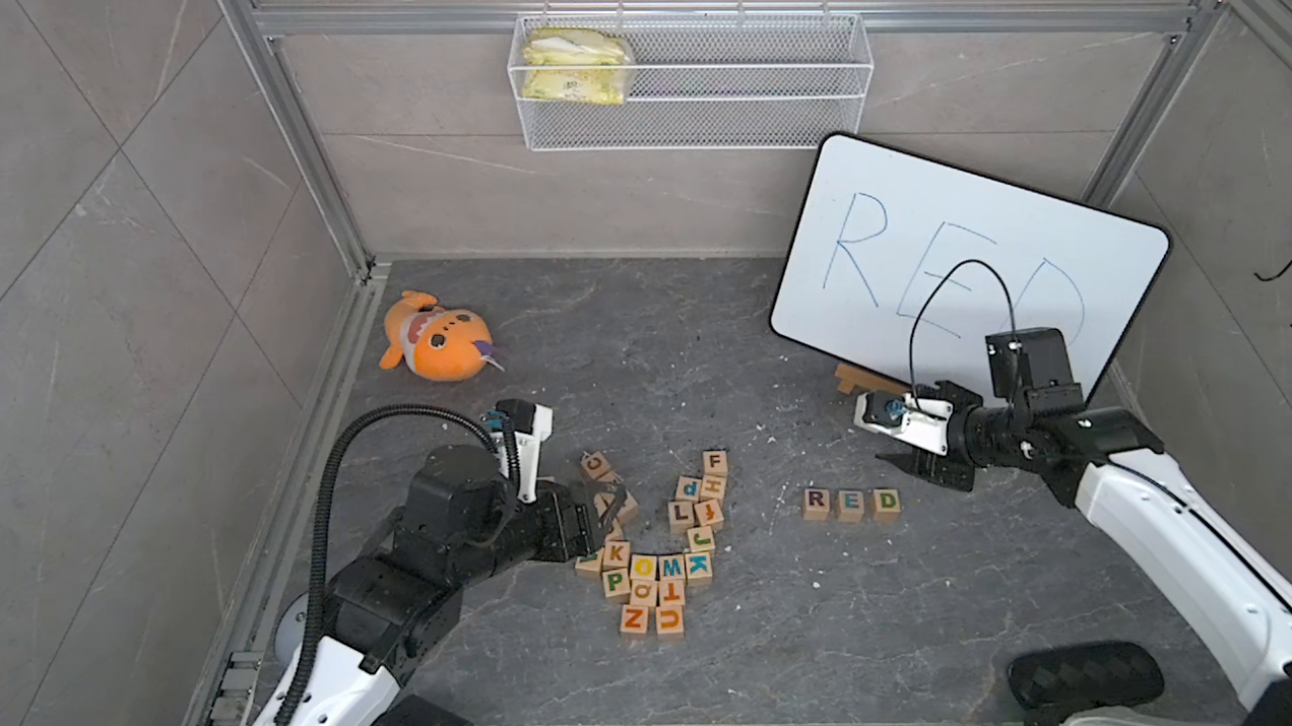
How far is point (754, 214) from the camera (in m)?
1.21
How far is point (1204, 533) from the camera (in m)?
0.50
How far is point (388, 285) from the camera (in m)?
1.21
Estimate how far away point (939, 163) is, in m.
0.91
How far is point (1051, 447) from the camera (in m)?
0.59
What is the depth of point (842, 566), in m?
0.90
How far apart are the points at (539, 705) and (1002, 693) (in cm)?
50.6
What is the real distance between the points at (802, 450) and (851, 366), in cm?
13.6
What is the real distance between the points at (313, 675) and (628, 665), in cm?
42.0
